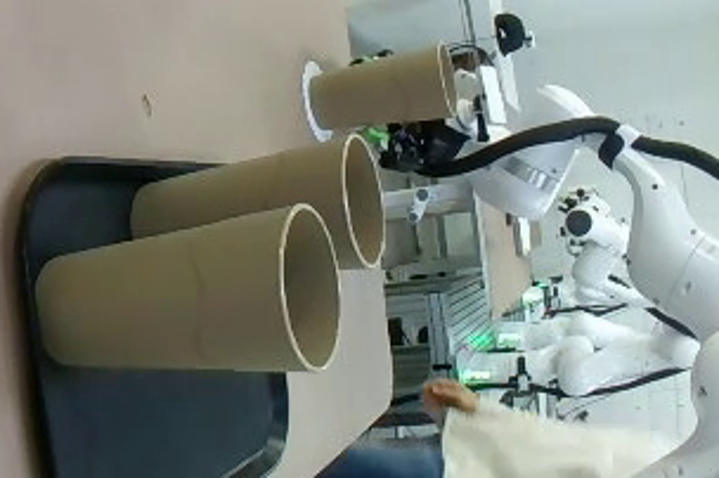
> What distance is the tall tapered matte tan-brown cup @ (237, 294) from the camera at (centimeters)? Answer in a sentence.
Measured from the camera, the tall tapered matte tan-brown cup @ (237, 294) is 41 cm away.
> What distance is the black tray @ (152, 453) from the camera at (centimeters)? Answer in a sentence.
Measured from the camera, the black tray @ (152, 453) is 57 cm away.
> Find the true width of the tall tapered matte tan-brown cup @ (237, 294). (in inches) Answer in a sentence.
Measured across, the tall tapered matte tan-brown cup @ (237, 294) comes to 3 in.
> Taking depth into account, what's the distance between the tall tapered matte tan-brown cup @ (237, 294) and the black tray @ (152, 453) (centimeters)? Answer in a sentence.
The real-world distance between the tall tapered matte tan-brown cup @ (237, 294) and the black tray @ (152, 453) is approximately 21 cm.
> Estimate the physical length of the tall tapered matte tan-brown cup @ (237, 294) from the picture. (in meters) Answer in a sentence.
Measured along its longest side, the tall tapered matte tan-brown cup @ (237, 294) is about 0.17 m.
